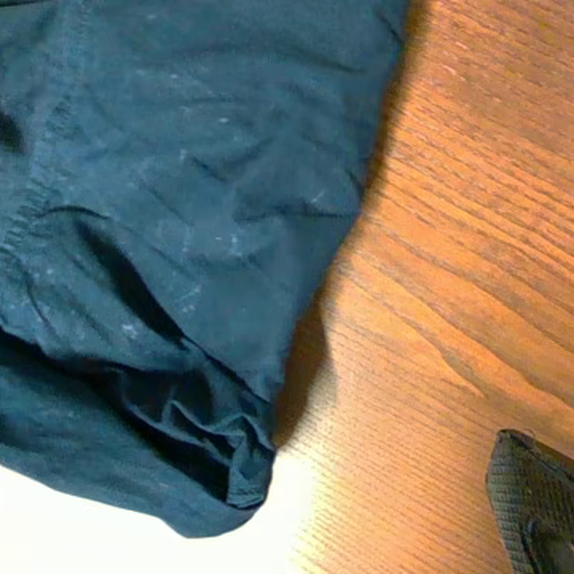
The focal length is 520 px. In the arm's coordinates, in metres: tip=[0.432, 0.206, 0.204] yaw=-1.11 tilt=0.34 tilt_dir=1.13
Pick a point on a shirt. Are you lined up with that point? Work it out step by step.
Shirt: at (155, 208)
Spot straight below the gripper: (309, 292)
Offset right in the image: about -0.089 m
Offset up in the image: about 0.045 m
Image right, in the arm's axes = (cos(yaw), sin(yaw)) = (cos(-1.11), sin(-1.11)) = (0.445, -0.896)
Image up, in the arm's axes = (-sin(yaw), cos(yaw)) = (0.896, 0.445)
Move = offset right * image right + offset up * image up = -0.089 * (0.445, -0.896) + 0.045 * (0.896, 0.445) = (0.001, 0.100) m
Target = tip + move = (0.432, 0.206) + (0.001, 0.100) = (0.433, 0.306) m
Length of the move = sqrt(0.001^2 + 0.100^2) = 0.100 m
Lined up (within 0.02 m)? 0.100 >= 0.02, so no
